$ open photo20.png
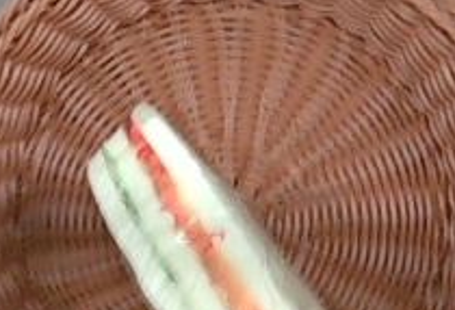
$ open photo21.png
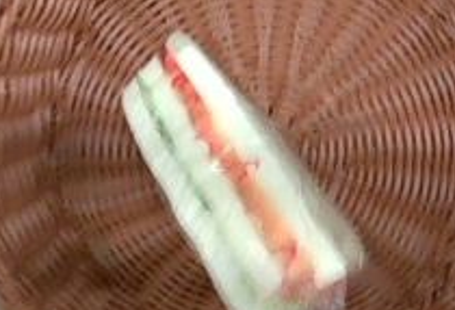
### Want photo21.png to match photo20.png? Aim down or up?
up

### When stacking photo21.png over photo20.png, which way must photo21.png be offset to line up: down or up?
down

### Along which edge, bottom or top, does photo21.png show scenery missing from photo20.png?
bottom

